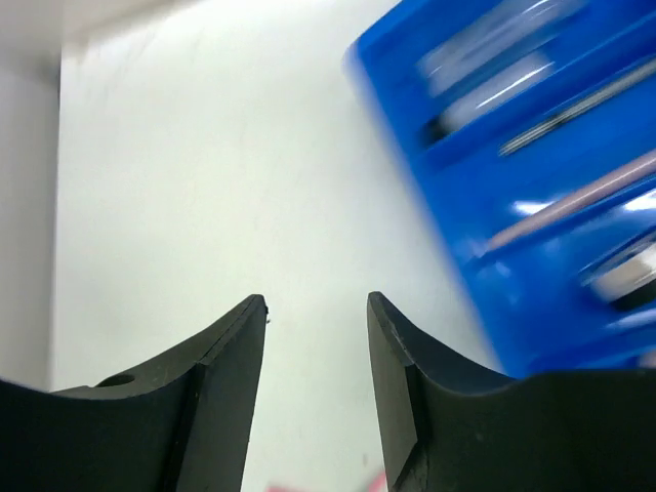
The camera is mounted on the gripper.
[request] i need the depth for point <132, 187>
[reply] 53 cm
[request] need distance point <619, 142> to point <177, 59>
[reply] 47 cm
[request] From this vantage point, how far off is point <177, 59>?
[reply] 49 cm
[request] Depth difference? point <128, 22> vs. point <247, 328>.
[reply] 42 cm
[request] Would point <497, 113> be more than 10 cm from the camera in this shot? Return a boolean.
[reply] True
[request] Compute the depth of point <619, 142> in camera coordinates.
[reply] 27 cm
